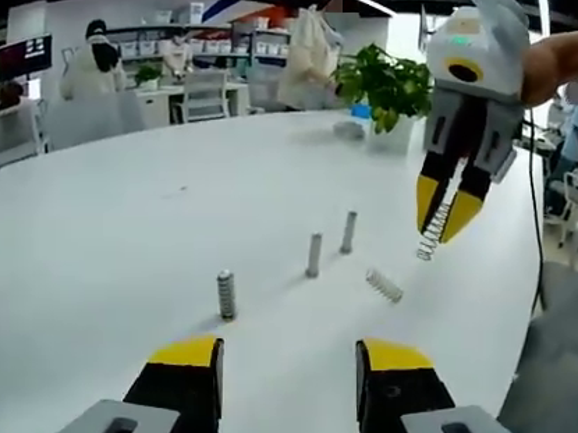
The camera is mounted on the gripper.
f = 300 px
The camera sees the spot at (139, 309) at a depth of 28 centimetres.
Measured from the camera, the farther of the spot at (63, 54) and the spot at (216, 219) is the spot at (63, 54).
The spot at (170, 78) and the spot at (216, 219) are 354 centimetres apart.
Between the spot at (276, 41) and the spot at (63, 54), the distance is 409 centimetres.
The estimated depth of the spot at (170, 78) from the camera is 322 centimetres.
